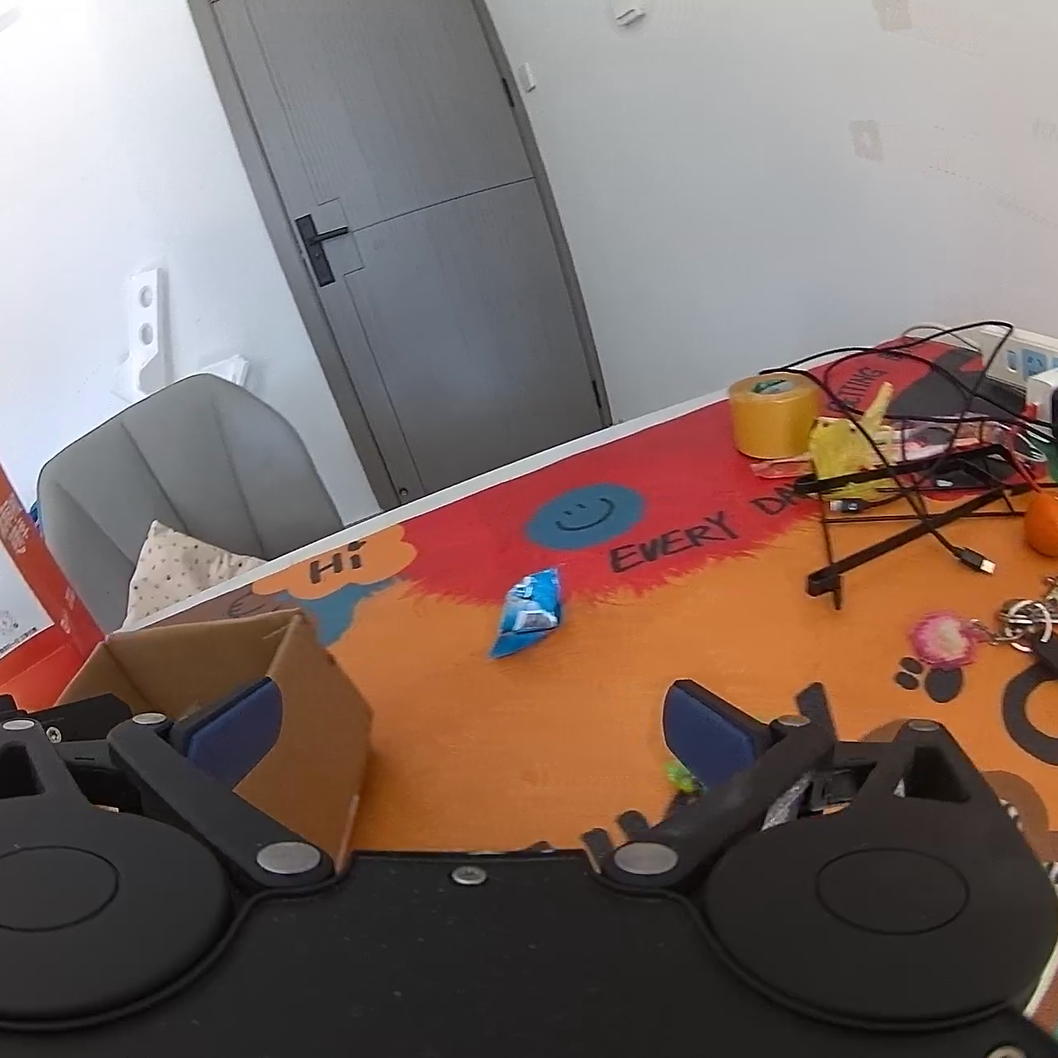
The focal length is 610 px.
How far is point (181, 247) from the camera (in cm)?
158.1
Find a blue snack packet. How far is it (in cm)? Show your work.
Pixel: (527, 613)
Edges: (508, 591), (541, 638)
Size in pixels = sqrt((541 - 508)^2 + (638 - 591)^2) = 57 px
True size: about 3.5 cm
Depth = focal length * true size / size in pixels = 610 * 3.5 / 57 = 37.5 cm
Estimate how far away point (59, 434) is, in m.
1.722
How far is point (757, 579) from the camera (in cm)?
35.1
